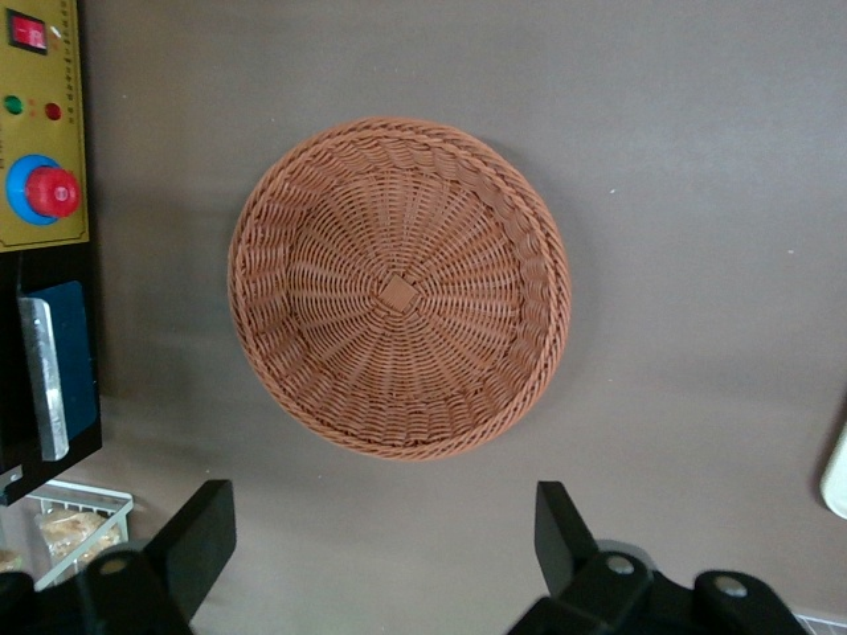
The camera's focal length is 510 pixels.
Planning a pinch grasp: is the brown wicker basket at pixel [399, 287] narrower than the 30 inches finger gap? yes
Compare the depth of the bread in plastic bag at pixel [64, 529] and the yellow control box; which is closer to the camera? the yellow control box
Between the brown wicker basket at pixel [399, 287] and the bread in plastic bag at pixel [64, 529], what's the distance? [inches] 20 inches
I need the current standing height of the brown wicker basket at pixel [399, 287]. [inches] 2 inches
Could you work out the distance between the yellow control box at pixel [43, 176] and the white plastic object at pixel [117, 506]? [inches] 15 inches
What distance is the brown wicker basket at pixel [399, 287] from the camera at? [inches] 18 inches
